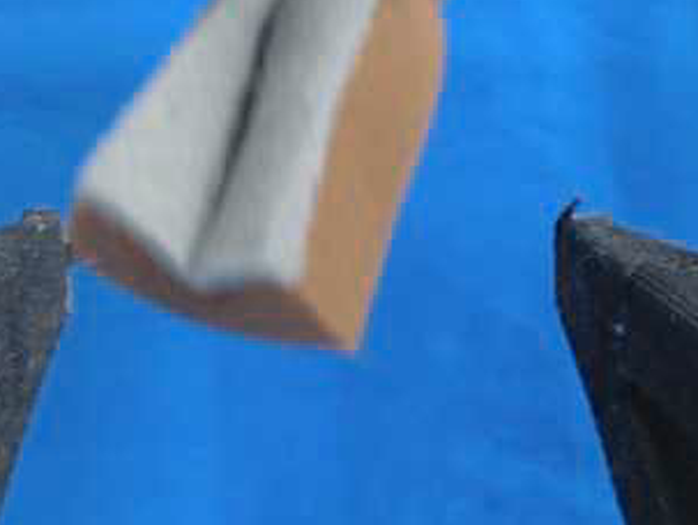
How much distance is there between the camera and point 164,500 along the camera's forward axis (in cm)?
32.8

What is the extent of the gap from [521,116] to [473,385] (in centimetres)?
6.9

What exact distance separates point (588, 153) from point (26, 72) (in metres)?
0.140

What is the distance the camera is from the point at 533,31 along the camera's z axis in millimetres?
365

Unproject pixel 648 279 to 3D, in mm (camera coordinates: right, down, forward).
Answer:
(27, 2, 134)

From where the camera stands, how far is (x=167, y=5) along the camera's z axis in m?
0.368

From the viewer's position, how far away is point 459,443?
0.331 meters

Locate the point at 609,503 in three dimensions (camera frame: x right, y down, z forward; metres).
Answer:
(0.057, 0.053, 0.326)

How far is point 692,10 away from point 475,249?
8.4cm

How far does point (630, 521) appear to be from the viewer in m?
0.144

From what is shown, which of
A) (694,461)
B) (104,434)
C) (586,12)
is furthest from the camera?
(586,12)

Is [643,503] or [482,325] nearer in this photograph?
[643,503]

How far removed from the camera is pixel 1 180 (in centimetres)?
35.3

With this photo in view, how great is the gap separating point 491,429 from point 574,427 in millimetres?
18

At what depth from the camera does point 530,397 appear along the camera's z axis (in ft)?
1.097

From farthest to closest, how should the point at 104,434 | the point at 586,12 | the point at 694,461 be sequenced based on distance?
the point at 586,12
the point at 104,434
the point at 694,461

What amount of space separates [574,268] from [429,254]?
188 millimetres

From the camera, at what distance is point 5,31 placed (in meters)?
0.366

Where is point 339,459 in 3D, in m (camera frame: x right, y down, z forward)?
(-0.002, 0.044, 0.330)

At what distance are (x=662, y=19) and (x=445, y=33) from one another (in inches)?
2.12

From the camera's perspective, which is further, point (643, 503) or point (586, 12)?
point (586, 12)

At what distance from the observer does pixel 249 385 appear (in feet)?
1.102
